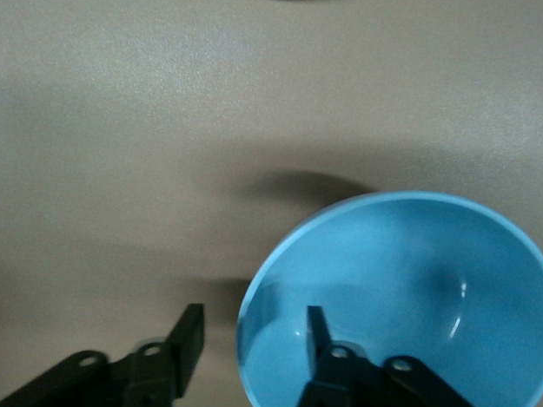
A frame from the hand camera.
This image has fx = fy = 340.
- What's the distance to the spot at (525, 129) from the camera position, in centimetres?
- Roughly 17.0 cm.
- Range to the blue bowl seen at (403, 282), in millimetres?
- Roughly 184 mm.
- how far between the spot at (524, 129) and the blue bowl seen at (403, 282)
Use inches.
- Roughly 3.9 in.
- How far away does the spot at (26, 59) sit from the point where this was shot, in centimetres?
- Roughly 17.1 cm.
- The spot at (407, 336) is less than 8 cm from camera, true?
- No.
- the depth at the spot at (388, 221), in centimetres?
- Roughly 17.0 cm.
